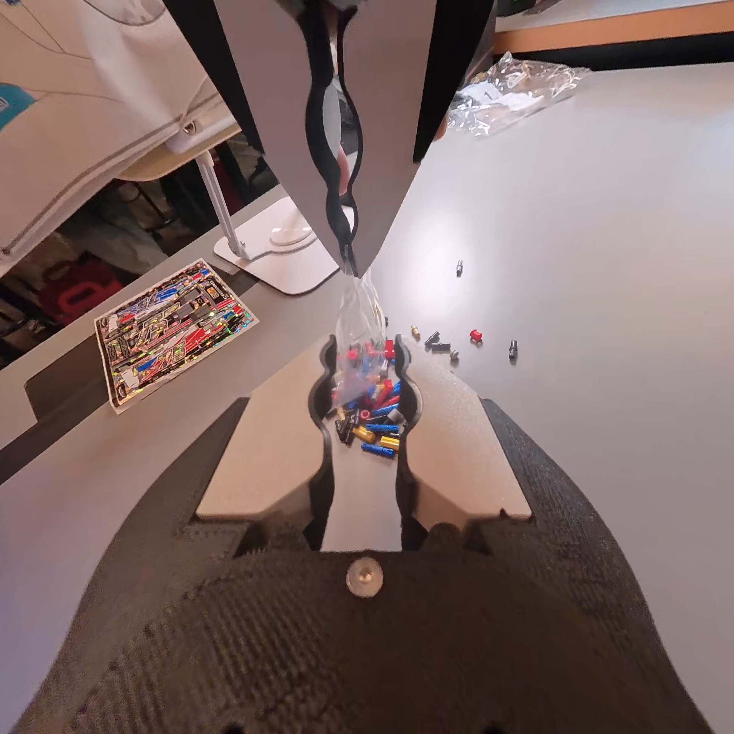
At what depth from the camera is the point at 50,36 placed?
0.183 metres

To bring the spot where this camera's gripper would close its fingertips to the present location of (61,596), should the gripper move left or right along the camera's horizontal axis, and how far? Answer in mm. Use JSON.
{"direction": "left", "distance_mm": 208}

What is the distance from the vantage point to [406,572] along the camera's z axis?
51mm

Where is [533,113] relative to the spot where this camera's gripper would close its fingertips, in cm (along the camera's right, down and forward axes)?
(26.9, -39.4, 34.4)

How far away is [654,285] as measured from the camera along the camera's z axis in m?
0.254

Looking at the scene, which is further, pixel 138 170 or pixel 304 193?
pixel 138 170

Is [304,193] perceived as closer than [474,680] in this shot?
No

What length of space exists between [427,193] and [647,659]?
1.549 ft

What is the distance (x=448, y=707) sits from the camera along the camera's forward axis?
0.038 meters

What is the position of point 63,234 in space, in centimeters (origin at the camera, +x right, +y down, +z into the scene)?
(-146.7, -64.0, 148.9)

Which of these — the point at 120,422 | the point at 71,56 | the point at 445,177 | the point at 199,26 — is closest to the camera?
the point at 199,26

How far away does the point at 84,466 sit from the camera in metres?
0.271

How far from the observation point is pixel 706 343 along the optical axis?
0.711 ft

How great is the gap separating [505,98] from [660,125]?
0.242m

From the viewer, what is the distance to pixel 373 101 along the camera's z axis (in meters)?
0.097

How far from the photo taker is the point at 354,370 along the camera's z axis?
0.169 m

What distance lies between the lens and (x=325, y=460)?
0.076m

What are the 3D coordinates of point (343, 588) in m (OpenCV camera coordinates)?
(-0.004, 0.035, 0.049)

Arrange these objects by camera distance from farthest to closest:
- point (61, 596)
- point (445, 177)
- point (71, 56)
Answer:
point (445, 177), point (61, 596), point (71, 56)

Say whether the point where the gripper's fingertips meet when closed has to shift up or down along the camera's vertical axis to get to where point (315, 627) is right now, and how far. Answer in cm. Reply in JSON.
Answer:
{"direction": "down", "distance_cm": 5.2}

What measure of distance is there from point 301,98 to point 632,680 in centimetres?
15.1

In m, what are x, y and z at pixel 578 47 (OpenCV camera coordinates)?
(0.378, -0.569, 0.549)

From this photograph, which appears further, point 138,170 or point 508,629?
point 138,170

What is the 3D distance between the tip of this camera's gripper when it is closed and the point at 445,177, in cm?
39.9

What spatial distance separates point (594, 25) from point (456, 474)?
81.9 centimetres

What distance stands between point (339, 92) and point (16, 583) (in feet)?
2.212

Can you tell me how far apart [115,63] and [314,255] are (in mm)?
216
